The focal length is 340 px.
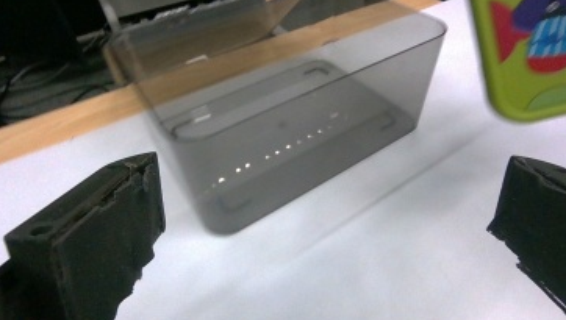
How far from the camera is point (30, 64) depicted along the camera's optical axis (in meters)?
1.758

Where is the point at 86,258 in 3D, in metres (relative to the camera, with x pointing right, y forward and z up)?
(-0.035, 0.062, -0.018)

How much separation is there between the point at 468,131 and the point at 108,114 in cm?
37.7

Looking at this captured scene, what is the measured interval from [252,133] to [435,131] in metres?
0.204

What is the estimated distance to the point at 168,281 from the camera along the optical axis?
0.767ft

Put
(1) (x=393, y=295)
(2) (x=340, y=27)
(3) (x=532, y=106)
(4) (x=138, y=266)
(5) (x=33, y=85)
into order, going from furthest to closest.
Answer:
1. (5) (x=33, y=85)
2. (2) (x=340, y=27)
3. (1) (x=393, y=295)
4. (3) (x=532, y=106)
5. (4) (x=138, y=266)

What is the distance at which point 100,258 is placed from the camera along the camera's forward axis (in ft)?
0.214

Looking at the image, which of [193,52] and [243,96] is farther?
[243,96]

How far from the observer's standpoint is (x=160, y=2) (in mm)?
1562

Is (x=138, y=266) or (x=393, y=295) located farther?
(x=393, y=295)

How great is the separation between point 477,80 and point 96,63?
186.8cm

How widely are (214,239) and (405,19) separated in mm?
245

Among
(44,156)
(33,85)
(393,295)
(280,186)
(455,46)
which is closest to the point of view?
(393,295)

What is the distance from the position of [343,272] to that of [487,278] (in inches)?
3.75

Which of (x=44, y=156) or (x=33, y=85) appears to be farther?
(x=33, y=85)

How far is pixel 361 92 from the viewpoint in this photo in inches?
9.45

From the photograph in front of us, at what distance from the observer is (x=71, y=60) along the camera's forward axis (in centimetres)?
145.9

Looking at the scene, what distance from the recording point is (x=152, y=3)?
1.546 meters

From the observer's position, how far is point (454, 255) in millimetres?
233

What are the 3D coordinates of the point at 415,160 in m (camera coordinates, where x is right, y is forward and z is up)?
(0.118, 0.297, 0.000)

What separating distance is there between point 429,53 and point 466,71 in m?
0.172

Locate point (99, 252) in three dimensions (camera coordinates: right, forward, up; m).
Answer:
(-0.034, 0.065, -0.017)

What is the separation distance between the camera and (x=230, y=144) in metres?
0.199
